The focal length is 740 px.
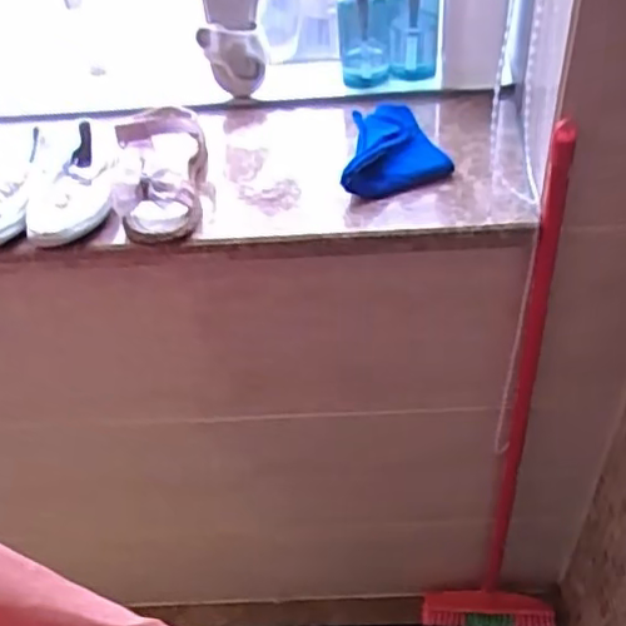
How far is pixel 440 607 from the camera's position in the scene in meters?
1.33

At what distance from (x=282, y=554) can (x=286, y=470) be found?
28.0 cm

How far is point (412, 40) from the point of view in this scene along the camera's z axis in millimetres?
927

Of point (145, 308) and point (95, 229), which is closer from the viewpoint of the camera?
point (95, 229)

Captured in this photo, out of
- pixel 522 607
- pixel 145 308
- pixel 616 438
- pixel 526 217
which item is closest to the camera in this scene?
pixel 526 217

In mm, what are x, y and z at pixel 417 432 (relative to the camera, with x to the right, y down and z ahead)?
(150, 173, 1044)

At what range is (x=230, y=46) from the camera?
877 mm

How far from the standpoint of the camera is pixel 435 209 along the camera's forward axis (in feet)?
2.64

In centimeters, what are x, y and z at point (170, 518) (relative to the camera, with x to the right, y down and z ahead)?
(-24.6, 35.9, 126.7)

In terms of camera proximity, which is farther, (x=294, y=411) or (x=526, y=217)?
(x=294, y=411)

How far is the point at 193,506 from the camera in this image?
1.23 m

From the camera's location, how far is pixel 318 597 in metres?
1.40

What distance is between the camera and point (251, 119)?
3.123 feet

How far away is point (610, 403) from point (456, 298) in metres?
0.28

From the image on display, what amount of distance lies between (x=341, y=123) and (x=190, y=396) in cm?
39.4

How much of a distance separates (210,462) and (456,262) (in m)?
0.52

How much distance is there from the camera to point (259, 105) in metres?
0.96

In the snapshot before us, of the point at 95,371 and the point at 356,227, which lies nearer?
the point at 356,227

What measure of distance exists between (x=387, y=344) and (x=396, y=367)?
0.154 feet

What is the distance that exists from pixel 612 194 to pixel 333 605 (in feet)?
3.25

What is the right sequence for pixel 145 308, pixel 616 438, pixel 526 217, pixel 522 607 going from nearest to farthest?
pixel 526 217 → pixel 145 308 → pixel 616 438 → pixel 522 607

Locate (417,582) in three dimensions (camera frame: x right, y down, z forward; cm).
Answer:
(19.9, 51.3, 134.6)

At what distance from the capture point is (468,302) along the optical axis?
0.86 meters
